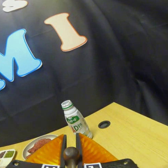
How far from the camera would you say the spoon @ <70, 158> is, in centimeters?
It's 7.4 centimeters away.
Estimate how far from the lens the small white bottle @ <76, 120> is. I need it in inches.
It's roughly 13.3 inches from the lens.
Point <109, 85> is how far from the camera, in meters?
Around 0.658 meters.
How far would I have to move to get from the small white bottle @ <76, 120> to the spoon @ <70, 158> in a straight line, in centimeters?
Estimated: 27.1 centimeters.
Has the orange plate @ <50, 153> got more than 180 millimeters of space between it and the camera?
no
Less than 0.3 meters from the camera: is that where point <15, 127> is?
no
